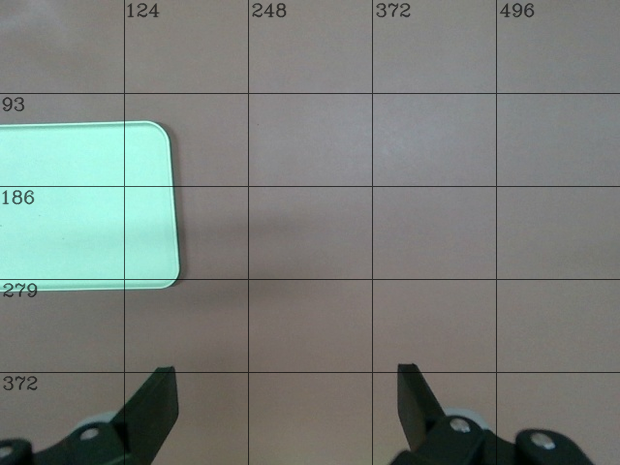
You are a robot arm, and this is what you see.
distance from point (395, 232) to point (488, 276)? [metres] About 0.171 meters, straight-line.
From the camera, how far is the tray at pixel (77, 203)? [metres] 0.596 meters or so.
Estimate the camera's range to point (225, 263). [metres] About 0.615 meters.
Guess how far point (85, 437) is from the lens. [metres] Roughly 0.101 meters.
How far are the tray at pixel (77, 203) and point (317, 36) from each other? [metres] About 0.457 meters.
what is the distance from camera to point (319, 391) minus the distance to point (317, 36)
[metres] 0.094 meters behind.
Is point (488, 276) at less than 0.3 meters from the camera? nope
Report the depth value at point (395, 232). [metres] Close to 0.602 meters.
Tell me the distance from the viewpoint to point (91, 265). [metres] Somewhere near 0.613 meters.
